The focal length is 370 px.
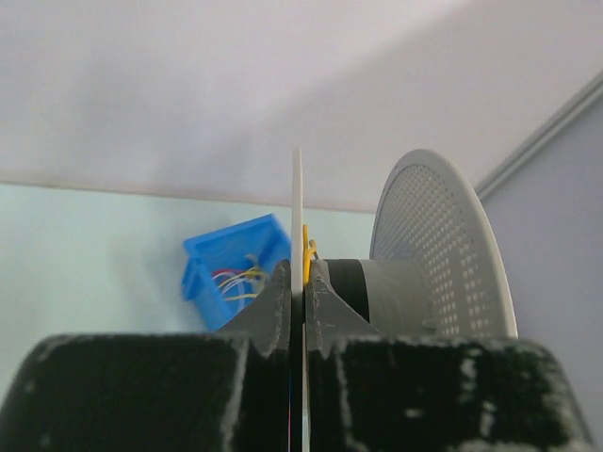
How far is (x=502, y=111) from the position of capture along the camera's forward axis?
0.697m

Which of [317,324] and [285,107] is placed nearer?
[317,324]

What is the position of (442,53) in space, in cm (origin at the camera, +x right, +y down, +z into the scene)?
(21.0, -26.8, 55.7)

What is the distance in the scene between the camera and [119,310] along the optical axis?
51.5 centimetres

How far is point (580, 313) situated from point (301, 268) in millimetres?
813

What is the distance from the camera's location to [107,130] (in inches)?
20.91

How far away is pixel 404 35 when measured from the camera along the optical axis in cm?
51.7

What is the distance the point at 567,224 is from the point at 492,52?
1.292 feet

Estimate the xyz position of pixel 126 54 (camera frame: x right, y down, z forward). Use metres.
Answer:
(-0.220, -0.216, 0.450)

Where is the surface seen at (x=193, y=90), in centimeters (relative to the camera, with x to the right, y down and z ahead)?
(-15.5, -19.3, 51.2)

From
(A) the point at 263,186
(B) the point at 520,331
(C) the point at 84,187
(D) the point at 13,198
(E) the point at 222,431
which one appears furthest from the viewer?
(B) the point at 520,331

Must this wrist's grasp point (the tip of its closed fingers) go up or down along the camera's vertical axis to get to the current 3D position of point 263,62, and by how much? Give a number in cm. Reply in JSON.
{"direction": "up", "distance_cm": 24.5}

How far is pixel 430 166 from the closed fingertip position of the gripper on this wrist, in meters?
0.080

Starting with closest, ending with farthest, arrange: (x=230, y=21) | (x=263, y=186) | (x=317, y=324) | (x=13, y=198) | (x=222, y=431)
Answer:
(x=222, y=431) < (x=317, y=324) < (x=230, y=21) < (x=13, y=198) < (x=263, y=186)

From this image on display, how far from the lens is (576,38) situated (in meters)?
0.595

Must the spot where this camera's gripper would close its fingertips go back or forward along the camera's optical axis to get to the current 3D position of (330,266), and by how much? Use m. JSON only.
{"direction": "forward", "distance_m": 0.044}

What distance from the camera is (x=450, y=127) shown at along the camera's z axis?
2.296 ft

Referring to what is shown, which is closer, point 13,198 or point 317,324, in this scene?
point 317,324

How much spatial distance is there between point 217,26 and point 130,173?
0.944 feet

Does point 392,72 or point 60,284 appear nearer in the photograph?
point 60,284

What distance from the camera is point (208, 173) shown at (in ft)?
2.129

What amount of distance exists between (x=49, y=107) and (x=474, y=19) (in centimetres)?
60.0

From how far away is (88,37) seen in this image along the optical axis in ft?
1.393

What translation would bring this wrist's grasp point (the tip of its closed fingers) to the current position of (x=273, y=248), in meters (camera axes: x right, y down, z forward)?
(-0.048, 0.013, 0.443)

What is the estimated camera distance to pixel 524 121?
734 mm

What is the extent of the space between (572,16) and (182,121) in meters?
0.616

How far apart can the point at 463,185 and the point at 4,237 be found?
1.991 feet
